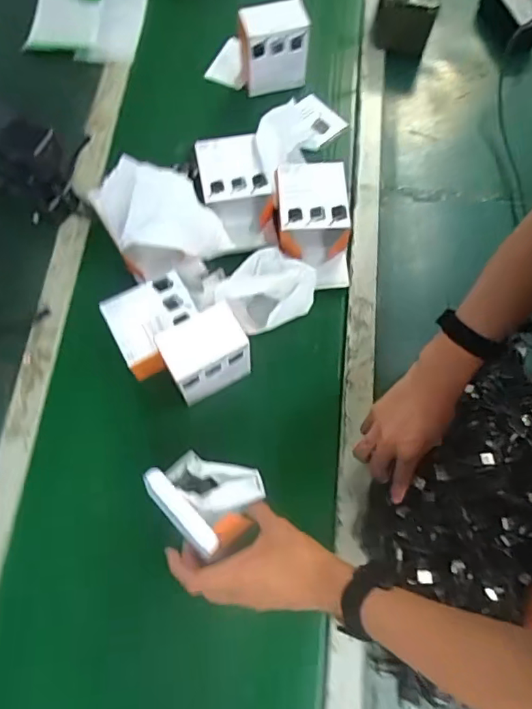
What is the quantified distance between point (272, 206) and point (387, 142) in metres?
0.219

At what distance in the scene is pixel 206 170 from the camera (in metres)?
0.804

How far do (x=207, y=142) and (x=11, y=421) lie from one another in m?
0.477

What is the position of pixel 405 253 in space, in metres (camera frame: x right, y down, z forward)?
(0.208, -0.150, 0.788)

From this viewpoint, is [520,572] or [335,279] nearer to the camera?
[520,572]

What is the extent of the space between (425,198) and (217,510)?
560mm

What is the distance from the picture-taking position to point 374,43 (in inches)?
35.38

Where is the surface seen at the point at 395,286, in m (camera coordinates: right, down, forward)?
(0.193, -0.101, 0.786)

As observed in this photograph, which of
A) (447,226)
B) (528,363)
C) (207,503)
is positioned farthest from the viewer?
(447,226)

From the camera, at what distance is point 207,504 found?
0.532 m

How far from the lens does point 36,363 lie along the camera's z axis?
2.339ft

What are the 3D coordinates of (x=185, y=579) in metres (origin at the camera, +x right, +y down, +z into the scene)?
(-0.076, 0.213, 0.501)

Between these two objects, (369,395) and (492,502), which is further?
(369,395)

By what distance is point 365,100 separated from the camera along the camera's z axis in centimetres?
87.7

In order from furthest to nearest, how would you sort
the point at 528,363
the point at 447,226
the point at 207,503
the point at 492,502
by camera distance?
the point at 447,226
the point at 528,363
the point at 492,502
the point at 207,503

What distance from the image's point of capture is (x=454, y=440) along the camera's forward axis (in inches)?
24.97

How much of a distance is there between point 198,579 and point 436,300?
52.0cm

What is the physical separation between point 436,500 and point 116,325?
1.480 feet

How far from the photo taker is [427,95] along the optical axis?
2.861ft

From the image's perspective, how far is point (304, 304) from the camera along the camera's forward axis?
694 millimetres

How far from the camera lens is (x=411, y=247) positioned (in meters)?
0.789

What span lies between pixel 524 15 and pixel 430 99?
25.1 cm
